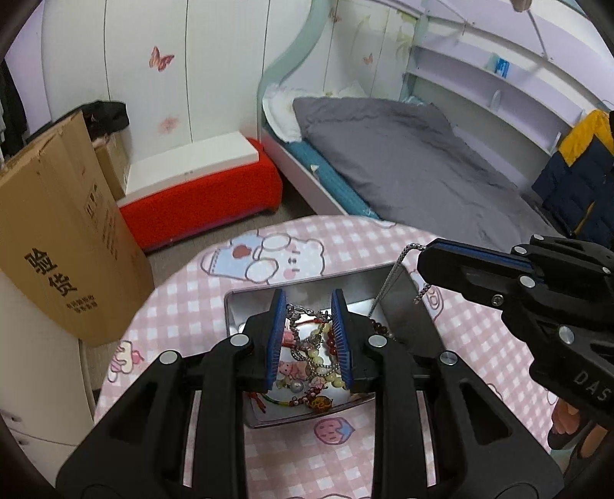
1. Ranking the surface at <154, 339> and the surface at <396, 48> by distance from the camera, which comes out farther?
The surface at <396, 48>.
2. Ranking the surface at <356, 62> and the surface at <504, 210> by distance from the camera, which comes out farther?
The surface at <356, 62>.
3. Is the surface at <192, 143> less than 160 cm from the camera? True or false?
True.
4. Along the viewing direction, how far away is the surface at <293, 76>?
About 109.2 cm.
